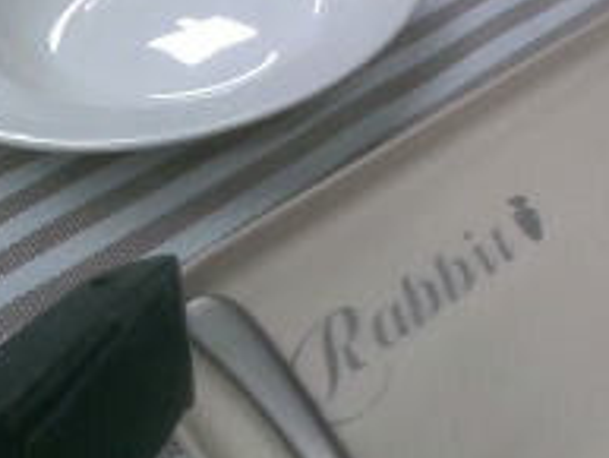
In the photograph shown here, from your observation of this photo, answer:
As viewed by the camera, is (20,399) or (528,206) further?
(528,206)

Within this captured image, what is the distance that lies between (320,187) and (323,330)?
0.05 m

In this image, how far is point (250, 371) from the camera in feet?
0.66

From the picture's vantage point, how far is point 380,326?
0.20 metres

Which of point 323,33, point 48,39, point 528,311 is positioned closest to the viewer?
point 528,311

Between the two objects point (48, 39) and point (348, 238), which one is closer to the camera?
point (348, 238)

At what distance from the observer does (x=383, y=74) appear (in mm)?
278

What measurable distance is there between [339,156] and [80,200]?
0.09m

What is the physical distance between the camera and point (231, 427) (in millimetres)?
192

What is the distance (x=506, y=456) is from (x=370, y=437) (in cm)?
3.7

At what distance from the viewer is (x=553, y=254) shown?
0.21m

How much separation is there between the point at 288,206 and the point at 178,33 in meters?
0.12

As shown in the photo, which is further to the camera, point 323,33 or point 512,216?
point 323,33

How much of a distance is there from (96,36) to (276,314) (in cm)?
16.3

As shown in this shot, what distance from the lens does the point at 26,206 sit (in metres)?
0.26

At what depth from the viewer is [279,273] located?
0.726ft

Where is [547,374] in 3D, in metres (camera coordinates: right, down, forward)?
(0.069, 0.042, 0.187)

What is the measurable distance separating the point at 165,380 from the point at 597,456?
0.13 m

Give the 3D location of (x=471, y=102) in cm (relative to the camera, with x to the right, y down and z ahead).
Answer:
(6.1, -4.6, 24.5)

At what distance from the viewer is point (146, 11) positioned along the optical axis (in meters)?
0.32

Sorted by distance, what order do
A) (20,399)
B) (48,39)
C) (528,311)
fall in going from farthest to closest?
(48,39), (528,311), (20,399)

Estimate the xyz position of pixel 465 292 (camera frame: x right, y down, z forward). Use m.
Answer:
(0.050, 0.020, 0.208)

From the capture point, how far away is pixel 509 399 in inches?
7.26
